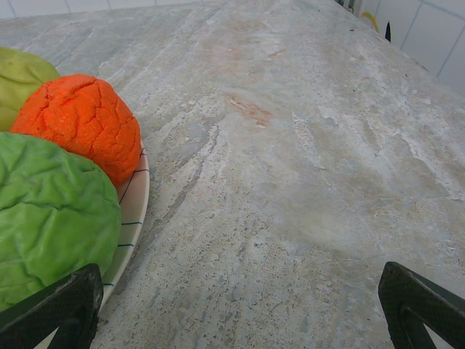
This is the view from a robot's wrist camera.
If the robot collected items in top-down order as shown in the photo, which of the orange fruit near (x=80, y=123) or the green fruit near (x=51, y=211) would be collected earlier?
the orange fruit

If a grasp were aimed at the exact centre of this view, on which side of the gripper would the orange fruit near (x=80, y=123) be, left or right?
left

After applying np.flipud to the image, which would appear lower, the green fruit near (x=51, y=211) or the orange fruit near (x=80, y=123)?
the orange fruit

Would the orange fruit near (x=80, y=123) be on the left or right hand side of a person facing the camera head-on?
right

